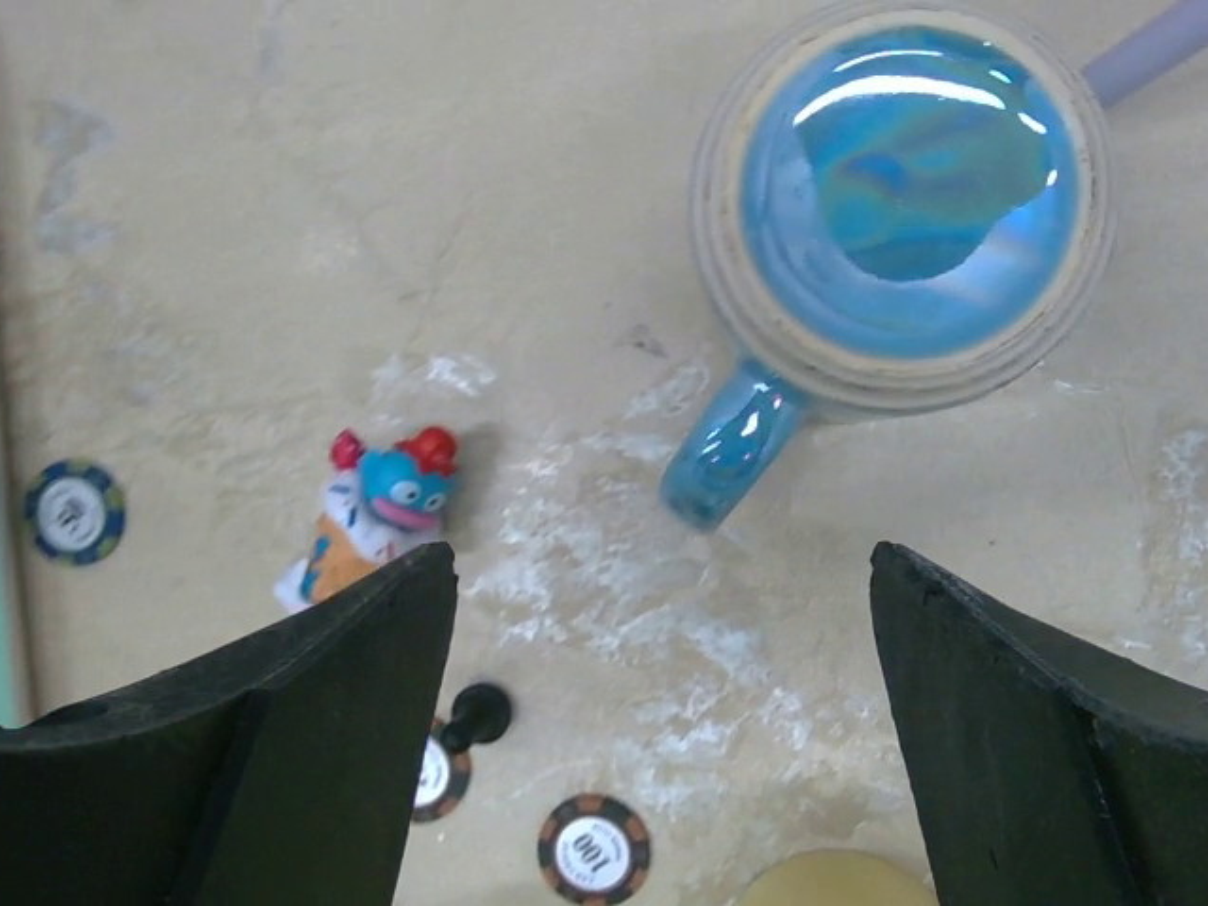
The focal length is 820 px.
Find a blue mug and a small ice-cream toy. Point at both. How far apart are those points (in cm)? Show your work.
Blue mug: at (903, 197), depth ≈ 15.7 cm
Small ice-cream toy: at (393, 482), depth ≈ 25.4 cm
Difference across the image ≈ 14.2 cm
Depth difference = 25.4 − 15.7 = 9.7 cm
Total distance = √(difference across the image² + depth difference²) = √(14.2² + 9.7²) = 17.2 cm
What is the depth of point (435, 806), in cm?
29.2
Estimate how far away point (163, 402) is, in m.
0.299
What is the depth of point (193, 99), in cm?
29.3
